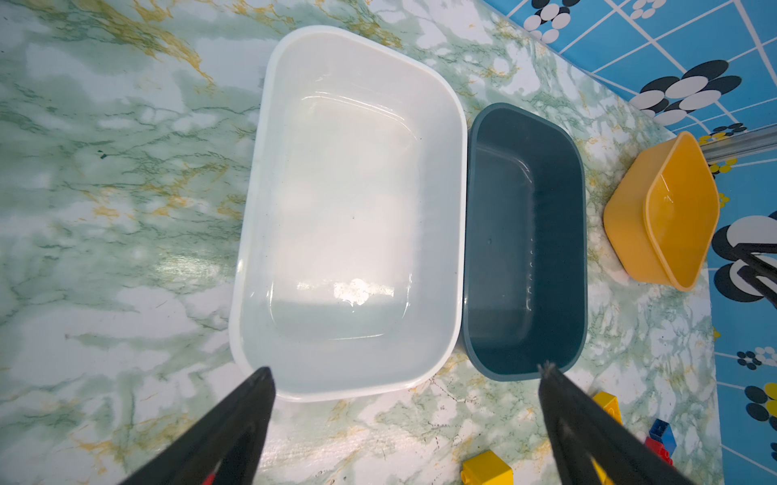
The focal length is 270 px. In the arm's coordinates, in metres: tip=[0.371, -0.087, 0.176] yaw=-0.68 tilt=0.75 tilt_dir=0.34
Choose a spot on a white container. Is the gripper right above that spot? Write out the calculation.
White container: at (346, 314)
Spot straight below the gripper: (321, 316)
Gap right in the picture ≈ 0.022 m
Gap up in the picture ≈ 0.000 m
Picture right, in the arm's axes = (cos(yaw), sin(yaw)) = (cos(-0.68), sin(-0.68)) = (0.778, -0.629)
Picture up, in the arm's axes = (-sin(yaw), cos(yaw)) = (0.629, 0.778)
Move = gap right · picture right + gap up · picture up = 0.022 · (0.778, -0.629) + 0.000 · (0.629, 0.778) = (0.017, -0.014) m
Goal = tip + move = (0.371, -0.087) + (0.017, -0.014) = (0.388, -0.101) m
Length of the move = √(0.017² + (-0.014)²) = 0.022 m
Lined up (within 0.02 m)? 0.022 ≥ 0.02, so no
